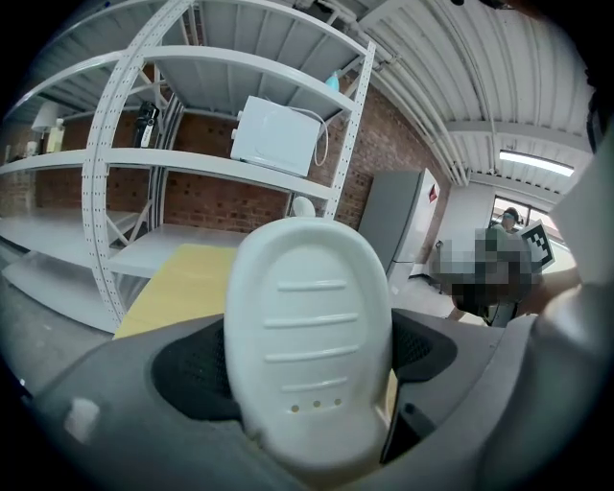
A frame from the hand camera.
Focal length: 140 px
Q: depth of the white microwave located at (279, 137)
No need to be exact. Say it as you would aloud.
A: Forty-five centimetres
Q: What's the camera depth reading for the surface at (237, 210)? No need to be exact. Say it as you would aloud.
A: One hundred three centimetres
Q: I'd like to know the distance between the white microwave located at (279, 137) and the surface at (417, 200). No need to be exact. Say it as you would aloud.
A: One hundred fourteen centimetres
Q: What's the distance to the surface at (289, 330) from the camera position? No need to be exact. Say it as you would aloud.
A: Seven centimetres
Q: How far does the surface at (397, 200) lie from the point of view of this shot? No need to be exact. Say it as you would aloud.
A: One hundred fifteen centimetres
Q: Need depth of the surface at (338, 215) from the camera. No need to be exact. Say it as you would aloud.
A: One hundred forty-five centimetres
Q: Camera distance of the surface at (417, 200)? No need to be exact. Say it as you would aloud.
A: Ninety-nine centimetres
